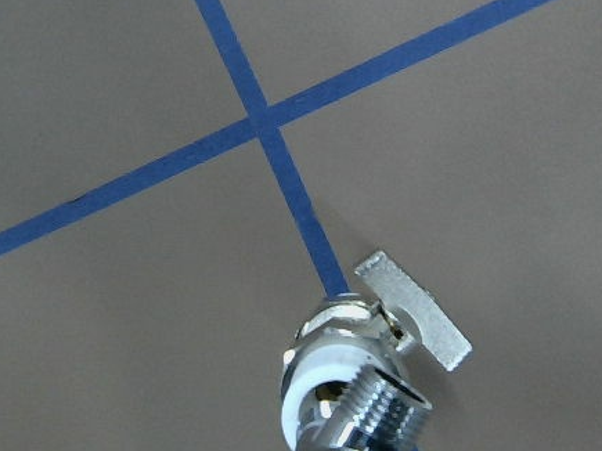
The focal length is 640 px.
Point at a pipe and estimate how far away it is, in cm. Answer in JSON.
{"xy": [375, 428], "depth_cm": 15.0}
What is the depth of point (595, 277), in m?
0.263
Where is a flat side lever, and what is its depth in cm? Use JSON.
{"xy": [418, 310], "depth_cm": 22.4}
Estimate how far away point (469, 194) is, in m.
0.270
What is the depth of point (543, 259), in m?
0.266
